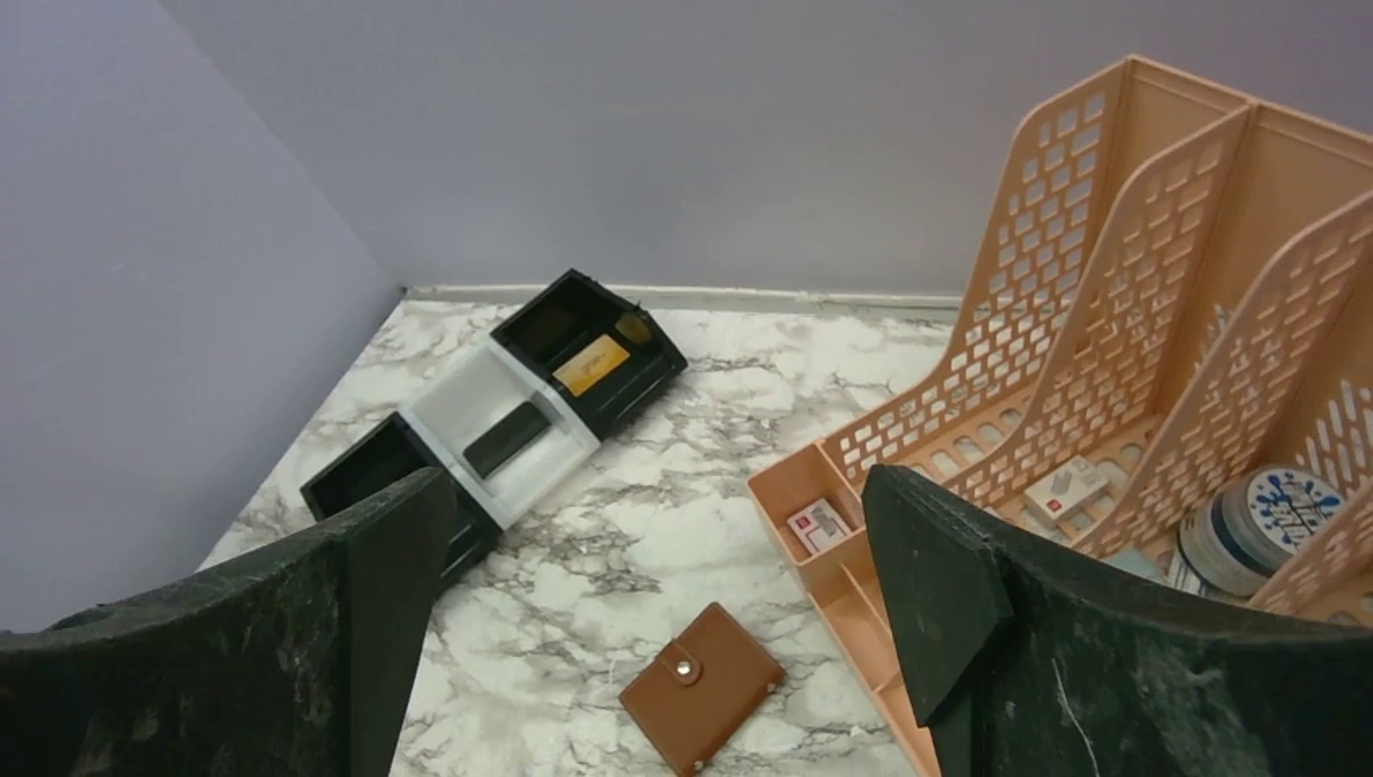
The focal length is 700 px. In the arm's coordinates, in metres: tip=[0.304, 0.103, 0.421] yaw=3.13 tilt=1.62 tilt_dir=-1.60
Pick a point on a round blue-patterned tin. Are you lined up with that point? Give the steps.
Round blue-patterned tin: pixel (1255, 525)
Going straight down, the gripper lands: below the image
Error right in the image ≈ 0.261 m
Error up in the image ≈ 0.126 m
Image right, in the arm's axes = (cos(yaw), sin(yaw)) = (cos(3.13), sin(3.13)) = (-1.000, 0.012)
Image up, in the arm's axes = (-sin(yaw), cos(yaw)) = (-0.012, -1.000)
Move = error right · image right + error up · image up = 0.261 · (-1.000, 0.012) + 0.126 · (-0.012, -1.000) = (-0.263, -0.123) m
Goal = tip + move = (0.304, 0.103) + (-0.263, -0.123) = (0.041, -0.020) m
Length of the move = √((-0.263)² + (-0.123)²) = 0.290 m
Lined up (within 0.02 m)? 0.290 ≥ 0.02, so no
